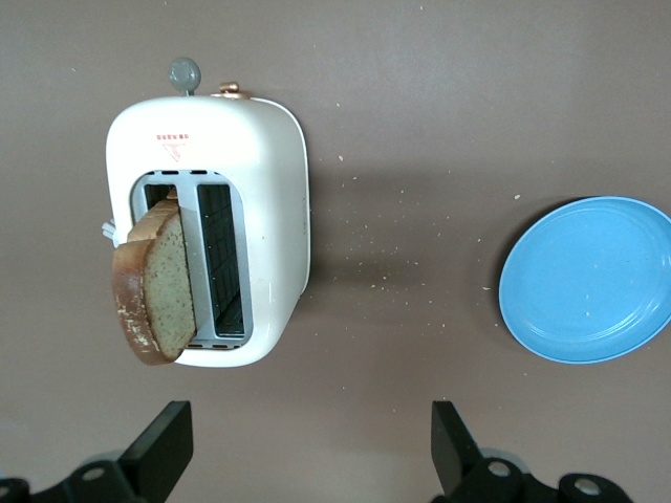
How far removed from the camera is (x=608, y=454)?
542 mm

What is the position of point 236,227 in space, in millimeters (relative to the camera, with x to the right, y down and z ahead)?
(-78, -21, 307)

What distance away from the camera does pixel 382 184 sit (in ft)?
1.48

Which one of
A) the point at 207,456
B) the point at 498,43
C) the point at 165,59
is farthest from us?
the point at 207,456

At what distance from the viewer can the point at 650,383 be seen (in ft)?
1.65

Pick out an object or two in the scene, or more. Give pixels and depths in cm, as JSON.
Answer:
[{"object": "white toaster", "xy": [262, 189], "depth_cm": 30.0}]

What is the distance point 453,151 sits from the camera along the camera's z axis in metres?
0.43

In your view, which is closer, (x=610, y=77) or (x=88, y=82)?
(x=610, y=77)

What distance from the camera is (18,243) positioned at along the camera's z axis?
50.8cm

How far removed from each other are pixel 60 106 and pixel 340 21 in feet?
1.06

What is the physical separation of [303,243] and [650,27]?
389 millimetres

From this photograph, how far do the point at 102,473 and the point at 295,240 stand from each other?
28.5cm

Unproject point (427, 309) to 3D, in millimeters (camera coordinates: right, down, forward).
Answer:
(107, 65, 495)

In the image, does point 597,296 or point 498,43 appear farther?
point 597,296

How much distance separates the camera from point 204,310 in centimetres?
33.4

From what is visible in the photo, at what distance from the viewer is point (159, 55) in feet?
1.39

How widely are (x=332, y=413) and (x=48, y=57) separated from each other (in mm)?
540

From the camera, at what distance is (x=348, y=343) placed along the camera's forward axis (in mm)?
518
